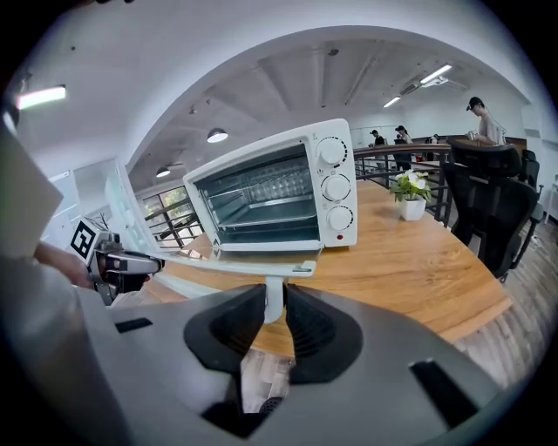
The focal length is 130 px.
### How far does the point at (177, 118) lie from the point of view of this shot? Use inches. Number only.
98.9

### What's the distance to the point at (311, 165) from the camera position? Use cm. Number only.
22.8

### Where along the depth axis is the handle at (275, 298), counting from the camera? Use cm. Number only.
10.8

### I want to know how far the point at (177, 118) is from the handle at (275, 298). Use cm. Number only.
469.0

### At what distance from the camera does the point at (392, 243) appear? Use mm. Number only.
264

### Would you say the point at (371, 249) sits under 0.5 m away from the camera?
yes

